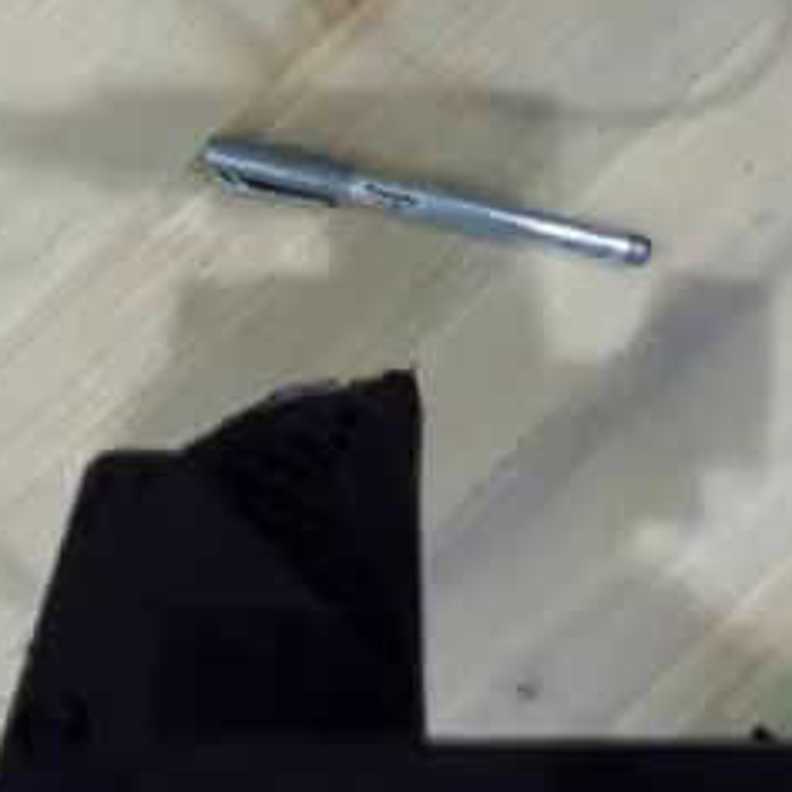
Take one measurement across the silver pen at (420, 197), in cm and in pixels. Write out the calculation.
Physical size ≈ 14.3 cm
Opposite edges: (199, 155), (651, 242)
Size in the image = √((651 − 199)² + (242 − 155)²) = 460 px
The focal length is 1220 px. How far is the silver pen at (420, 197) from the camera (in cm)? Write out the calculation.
Depth = focal length × physical size / size in the image = 1220 × 14.3 / 460 = 37.9 cm
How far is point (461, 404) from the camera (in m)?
0.392
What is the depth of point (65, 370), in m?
0.378
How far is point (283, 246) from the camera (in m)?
0.382
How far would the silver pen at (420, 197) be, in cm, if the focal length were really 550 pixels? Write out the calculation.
Depth = focal length × physical size / size in the image = 550 × 14.3 / 460 = 17.1 cm
